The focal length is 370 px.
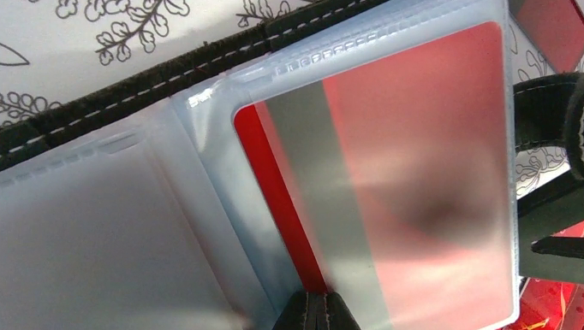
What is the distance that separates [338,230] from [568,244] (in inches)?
2.72

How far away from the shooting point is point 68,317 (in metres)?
0.069

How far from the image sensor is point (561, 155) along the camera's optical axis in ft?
0.422

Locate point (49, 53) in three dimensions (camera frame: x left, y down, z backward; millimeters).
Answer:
(40, -18, -63)

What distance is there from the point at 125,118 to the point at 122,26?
1.6 centimetres

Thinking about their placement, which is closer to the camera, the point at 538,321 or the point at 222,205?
the point at 222,205

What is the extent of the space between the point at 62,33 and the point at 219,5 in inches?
1.06

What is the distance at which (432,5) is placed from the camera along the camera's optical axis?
0.072 meters

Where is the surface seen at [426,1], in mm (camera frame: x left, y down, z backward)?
(-28, -34, -76)

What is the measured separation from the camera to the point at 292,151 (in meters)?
0.073

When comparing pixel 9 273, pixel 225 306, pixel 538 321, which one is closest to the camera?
pixel 9 273

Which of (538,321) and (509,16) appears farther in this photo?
(538,321)

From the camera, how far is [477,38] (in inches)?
2.74

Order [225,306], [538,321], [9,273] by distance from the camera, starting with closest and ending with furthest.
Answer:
[9,273]
[225,306]
[538,321]

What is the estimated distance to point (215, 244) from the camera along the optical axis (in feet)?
0.253

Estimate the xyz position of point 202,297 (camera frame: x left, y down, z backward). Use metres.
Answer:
(0.019, 0.029, -0.080)

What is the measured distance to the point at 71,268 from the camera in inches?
2.62

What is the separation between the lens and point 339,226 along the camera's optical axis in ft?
0.269

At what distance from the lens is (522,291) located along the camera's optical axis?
141 mm

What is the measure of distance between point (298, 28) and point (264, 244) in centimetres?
4.6

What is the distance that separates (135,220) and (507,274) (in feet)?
0.312

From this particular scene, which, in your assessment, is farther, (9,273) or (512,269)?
(512,269)

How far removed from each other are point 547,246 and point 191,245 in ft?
0.311
